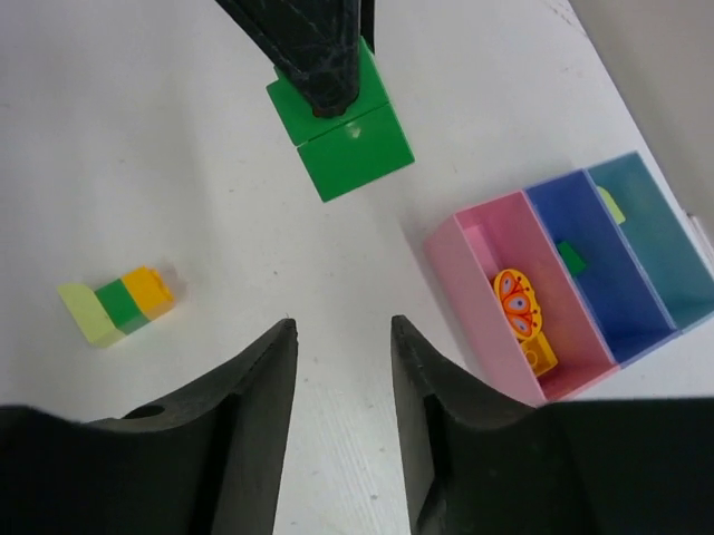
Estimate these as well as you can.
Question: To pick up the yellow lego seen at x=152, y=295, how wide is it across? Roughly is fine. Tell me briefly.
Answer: It's about 1 inch across.

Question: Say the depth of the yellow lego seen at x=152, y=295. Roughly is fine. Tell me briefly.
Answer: It's 13 inches away.

